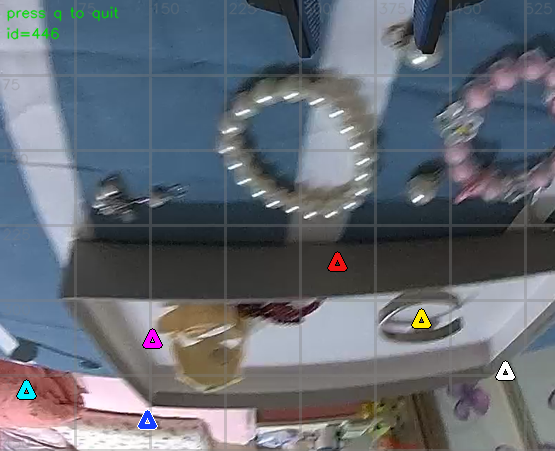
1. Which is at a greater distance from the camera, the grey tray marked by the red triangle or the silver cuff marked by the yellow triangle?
the silver cuff
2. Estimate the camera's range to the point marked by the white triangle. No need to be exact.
1.43 m from the camera.
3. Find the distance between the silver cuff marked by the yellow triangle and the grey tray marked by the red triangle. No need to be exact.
About 0.14 m, straight-line.
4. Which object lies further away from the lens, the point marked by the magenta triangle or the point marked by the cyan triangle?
Farther: the point marked by the cyan triangle
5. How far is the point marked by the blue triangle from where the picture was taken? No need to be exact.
1.58 m, roughly.
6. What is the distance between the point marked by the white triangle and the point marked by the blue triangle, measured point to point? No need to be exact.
The distance is about 1.39 m.
